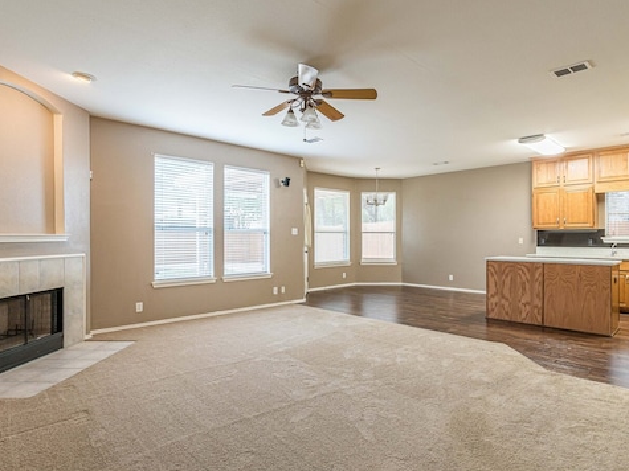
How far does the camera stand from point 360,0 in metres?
2.36

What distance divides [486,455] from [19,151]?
4851 millimetres

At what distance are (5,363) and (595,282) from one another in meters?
6.48

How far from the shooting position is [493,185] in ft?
25.1

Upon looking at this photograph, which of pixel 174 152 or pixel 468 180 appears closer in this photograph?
pixel 174 152

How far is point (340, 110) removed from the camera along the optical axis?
4415 mm

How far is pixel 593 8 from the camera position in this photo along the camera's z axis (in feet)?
7.73

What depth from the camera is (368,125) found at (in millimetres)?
4979

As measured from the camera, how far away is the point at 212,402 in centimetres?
279

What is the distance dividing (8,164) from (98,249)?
4.63 ft

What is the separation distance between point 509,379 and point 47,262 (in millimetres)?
4706

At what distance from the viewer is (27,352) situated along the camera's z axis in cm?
386

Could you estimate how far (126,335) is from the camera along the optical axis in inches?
187

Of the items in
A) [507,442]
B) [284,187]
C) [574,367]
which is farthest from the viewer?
[284,187]

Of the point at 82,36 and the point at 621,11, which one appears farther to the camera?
the point at 82,36

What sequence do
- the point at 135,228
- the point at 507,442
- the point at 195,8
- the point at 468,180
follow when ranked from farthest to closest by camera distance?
the point at 468,180
the point at 135,228
the point at 195,8
the point at 507,442

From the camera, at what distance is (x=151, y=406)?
2751 millimetres

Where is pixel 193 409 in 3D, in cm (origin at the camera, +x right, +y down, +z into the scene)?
(-86, 125, 269)

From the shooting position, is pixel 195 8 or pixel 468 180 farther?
pixel 468 180

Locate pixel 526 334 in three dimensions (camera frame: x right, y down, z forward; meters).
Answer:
(2.71, 1.26, 4.55)

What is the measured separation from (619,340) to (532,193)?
340 centimetres

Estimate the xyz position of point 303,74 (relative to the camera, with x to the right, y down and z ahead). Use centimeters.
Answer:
(-8, -131, 302)

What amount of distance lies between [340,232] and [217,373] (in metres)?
6.20
